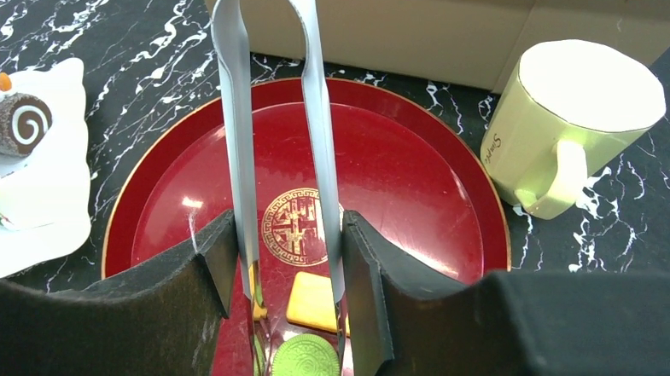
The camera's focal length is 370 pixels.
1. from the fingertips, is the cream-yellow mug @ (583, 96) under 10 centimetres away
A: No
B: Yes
A: No
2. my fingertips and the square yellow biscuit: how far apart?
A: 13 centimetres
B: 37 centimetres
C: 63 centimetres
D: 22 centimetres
A: 13 centimetres
